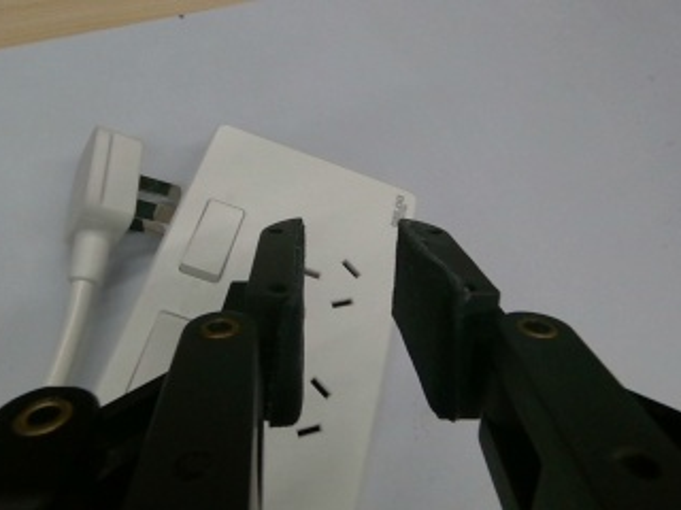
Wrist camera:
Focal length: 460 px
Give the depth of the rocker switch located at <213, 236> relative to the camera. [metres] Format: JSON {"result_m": 0.160}
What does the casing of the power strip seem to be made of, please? White plastic
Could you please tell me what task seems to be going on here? Possibly plugging in a plug
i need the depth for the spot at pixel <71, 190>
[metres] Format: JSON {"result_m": 0.178}
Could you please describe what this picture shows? A dark two-fingered gripper is held open above a white power strip with switches and sockets, with a white plug lying beside it on a pale surface.
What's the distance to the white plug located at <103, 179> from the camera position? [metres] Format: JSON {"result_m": 0.149}
